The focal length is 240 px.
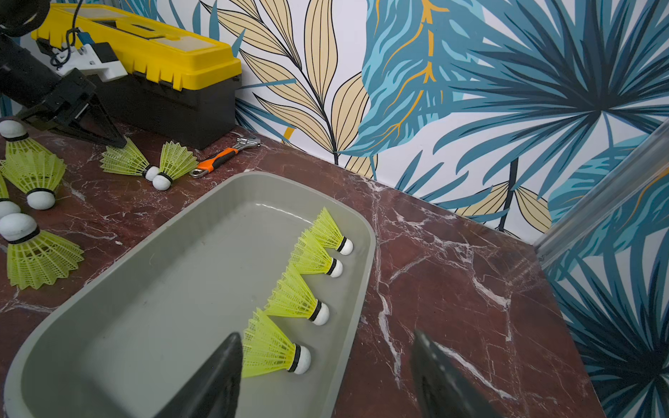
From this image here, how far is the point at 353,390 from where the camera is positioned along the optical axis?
27.8 cm

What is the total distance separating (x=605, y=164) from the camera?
483 mm

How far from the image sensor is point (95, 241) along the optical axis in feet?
1.059

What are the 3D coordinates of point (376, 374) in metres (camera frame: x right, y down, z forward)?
(0.050, 0.187, 0.295)

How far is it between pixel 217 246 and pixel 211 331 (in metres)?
0.121

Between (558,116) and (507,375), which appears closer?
(507,375)

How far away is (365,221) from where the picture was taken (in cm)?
39.1

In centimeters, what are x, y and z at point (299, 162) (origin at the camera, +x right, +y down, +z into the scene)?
(-8.9, -10.8, 58.8)

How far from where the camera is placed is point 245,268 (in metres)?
0.347

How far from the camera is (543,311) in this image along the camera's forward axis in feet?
1.425

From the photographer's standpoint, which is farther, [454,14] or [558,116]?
[558,116]

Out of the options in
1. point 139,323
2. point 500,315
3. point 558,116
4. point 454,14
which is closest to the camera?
point 139,323

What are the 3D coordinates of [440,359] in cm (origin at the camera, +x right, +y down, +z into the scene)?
(3.3, 4.5, 7.8)

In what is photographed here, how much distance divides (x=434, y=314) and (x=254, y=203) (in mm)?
345

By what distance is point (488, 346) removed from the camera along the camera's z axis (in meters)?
0.359

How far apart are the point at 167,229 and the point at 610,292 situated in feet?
2.328

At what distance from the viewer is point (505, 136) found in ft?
1.672

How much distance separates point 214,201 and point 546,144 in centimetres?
63.2

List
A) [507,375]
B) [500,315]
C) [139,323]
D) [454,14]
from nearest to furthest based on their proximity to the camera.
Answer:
[139,323], [507,375], [500,315], [454,14]

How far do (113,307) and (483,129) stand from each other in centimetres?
66.1

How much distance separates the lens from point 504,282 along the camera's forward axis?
459 mm

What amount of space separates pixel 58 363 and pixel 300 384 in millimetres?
223
